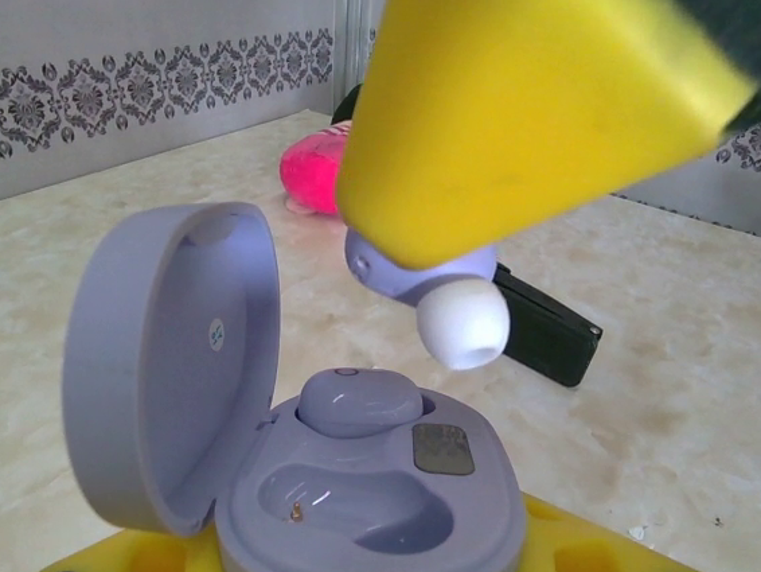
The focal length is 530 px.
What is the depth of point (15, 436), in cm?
26.7
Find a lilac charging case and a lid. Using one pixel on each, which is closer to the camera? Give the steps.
Lilac charging case: pixel (140, 411), depth: about 4.9 cm
Lid: pixel (176, 312), depth: about 7.4 cm
Comparison: 4.9 < 7.4
Closer to the camera: lilac charging case
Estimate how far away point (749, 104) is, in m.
0.041
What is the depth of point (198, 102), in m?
0.614
